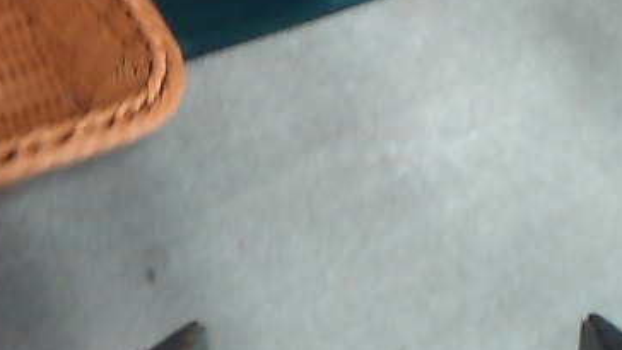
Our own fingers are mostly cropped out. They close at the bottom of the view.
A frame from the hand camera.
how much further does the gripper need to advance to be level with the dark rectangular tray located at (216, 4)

13.0 inches

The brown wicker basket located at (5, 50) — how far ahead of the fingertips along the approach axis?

10.0 inches

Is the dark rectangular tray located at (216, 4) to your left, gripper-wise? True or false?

True

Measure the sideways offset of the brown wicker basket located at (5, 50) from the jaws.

Left by 7.3 inches

